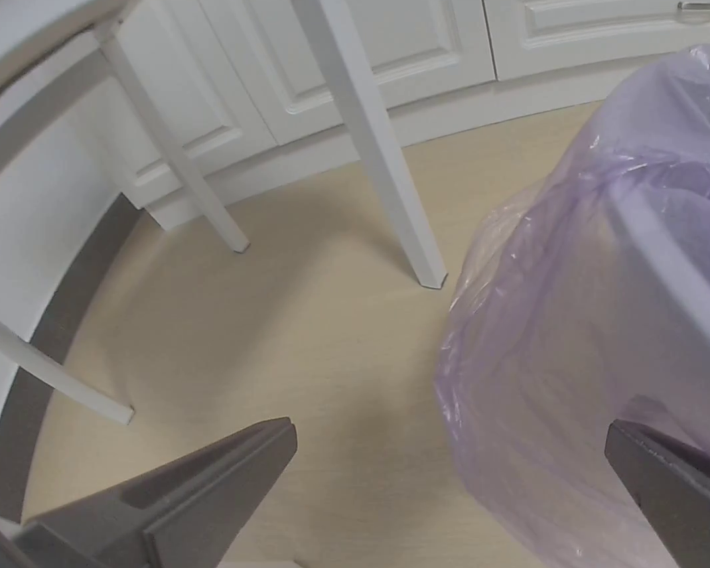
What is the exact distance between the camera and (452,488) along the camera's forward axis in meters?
0.254

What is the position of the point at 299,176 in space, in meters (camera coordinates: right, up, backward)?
(-0.115, 0.210, -0.677)

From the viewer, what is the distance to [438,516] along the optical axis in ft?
0.809

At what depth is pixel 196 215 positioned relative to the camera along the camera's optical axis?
0.776 m

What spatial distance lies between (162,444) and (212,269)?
0.302 meters

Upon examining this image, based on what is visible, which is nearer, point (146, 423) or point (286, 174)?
point (146, 423)

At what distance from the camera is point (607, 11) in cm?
33.9

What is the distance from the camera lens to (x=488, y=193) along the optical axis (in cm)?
44.1

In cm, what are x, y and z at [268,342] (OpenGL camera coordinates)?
(-11.1, -7.3, -44.6)

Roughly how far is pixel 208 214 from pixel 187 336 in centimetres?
19.2

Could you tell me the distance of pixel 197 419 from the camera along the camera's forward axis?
1.384 ft

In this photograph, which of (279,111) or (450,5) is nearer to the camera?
(450,5)

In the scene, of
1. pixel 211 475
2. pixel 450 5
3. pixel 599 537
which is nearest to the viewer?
pixel 211 475

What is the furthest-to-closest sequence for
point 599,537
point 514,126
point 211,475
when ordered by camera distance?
1. point 514,126
2. point 599,537
3. point 211,475

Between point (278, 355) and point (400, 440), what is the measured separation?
0.626 feet

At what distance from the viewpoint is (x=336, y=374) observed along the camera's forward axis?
0.372 meters

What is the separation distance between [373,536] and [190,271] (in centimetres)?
55.6

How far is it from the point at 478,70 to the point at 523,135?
132 millimetres

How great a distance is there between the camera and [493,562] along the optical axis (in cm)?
20.6

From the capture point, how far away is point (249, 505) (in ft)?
0.268

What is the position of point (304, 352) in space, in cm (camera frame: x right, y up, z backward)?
(-6.0, -8.0, -40.9)

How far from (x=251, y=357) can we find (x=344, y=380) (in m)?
0.145

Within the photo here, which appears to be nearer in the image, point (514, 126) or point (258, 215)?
point (514, 126)
